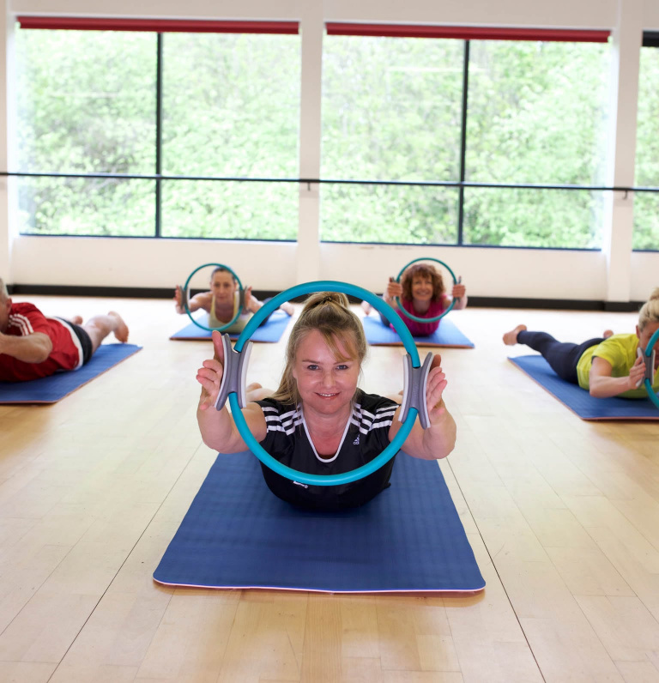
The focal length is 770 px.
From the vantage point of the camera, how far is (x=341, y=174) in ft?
25.1

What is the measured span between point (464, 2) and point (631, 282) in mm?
3153

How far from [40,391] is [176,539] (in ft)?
6.05

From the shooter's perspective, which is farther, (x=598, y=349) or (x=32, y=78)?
(x=32, y=78)

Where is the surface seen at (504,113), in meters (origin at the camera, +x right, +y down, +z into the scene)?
(1.72, -2.23, 7.56)

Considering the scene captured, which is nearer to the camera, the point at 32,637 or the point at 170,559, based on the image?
the point at 32,637

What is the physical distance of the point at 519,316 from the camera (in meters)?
7.00

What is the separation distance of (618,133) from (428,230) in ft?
6.55

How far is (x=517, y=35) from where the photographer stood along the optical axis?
288 inches

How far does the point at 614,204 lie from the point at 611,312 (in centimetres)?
104

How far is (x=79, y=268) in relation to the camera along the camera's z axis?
7723 millimetres

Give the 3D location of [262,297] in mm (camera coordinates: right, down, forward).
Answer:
(-661, -439, 7656)

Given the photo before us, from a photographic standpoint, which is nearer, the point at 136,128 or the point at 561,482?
the point at 561,482

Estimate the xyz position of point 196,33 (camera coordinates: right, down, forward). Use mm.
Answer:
(-1286, -2991, 7473)

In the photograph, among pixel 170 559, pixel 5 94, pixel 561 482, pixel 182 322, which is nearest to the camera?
pixel 170 559

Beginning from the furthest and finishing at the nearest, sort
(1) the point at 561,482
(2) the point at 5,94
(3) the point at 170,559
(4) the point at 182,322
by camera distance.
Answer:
(2) the point at 5,94 → (4) the point at 182,322 → (1) the point at 561,482 → (3) the point at 170,559

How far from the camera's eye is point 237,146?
7.62m

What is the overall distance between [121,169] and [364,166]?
2434 mm

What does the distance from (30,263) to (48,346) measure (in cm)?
444

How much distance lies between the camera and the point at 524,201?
25.1 ft

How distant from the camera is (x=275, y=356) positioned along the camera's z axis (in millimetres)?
4711

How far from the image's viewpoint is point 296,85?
755 cm

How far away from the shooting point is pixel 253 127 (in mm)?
7605
